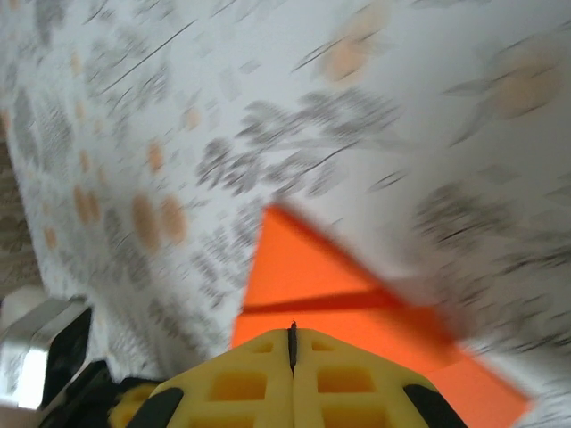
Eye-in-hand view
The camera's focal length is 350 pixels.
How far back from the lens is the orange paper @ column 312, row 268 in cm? 12.6
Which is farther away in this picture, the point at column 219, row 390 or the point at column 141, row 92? point at column 141, row 92
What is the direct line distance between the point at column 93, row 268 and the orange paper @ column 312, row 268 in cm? 30.7
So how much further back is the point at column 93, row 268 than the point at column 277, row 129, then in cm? 22.3
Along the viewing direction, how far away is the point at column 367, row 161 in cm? 10.5
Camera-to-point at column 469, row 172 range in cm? 8.5
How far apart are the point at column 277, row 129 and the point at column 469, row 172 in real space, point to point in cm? 6.8
